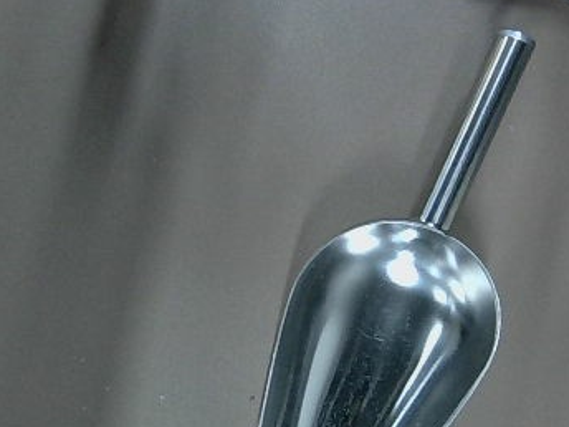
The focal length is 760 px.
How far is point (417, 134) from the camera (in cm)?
39.1
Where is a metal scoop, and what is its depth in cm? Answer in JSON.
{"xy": [389, 321], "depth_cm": 36.2}
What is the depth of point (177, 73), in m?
0.386
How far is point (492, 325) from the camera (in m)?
0.347
